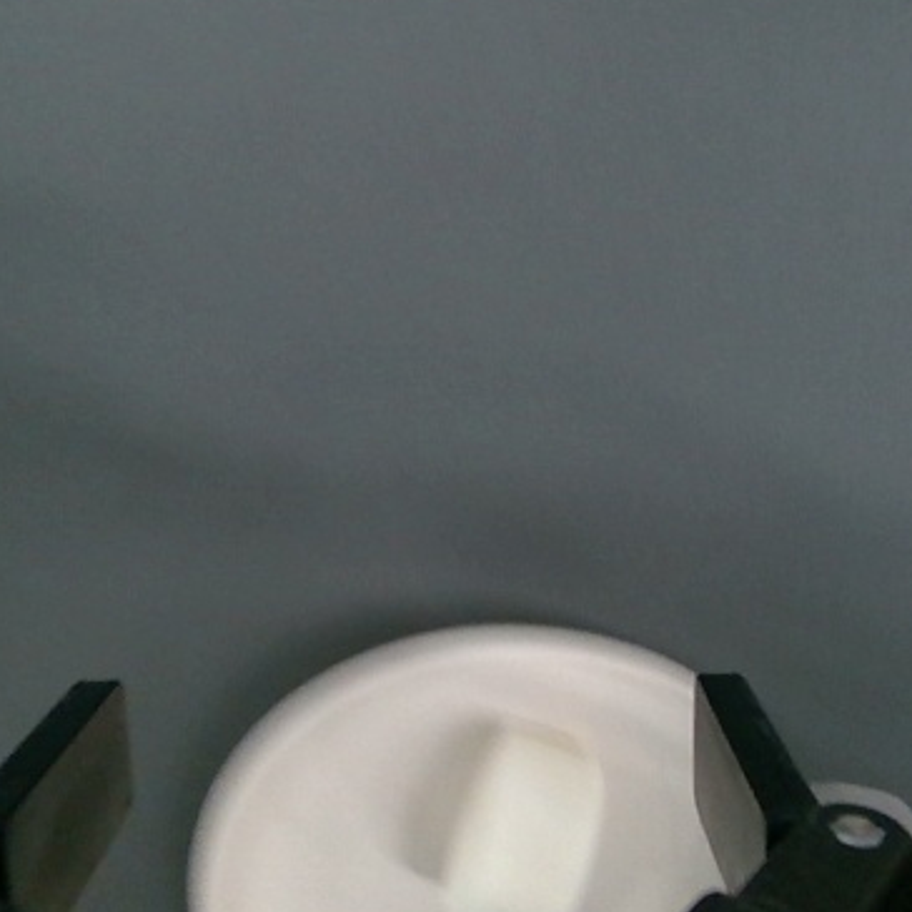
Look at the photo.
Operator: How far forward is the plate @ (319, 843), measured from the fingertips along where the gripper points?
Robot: 144 millimeters.
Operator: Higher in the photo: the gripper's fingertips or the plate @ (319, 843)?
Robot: The gripper's fingertips.
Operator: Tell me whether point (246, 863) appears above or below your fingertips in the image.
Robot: Below.
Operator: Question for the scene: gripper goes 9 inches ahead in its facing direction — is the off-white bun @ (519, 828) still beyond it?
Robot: No.
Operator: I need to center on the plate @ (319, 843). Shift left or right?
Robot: Left.
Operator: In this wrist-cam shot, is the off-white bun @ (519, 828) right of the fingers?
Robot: Yes.
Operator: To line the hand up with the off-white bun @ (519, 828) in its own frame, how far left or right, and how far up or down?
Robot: Right: 24 millimeters; down: 99 millimeters.
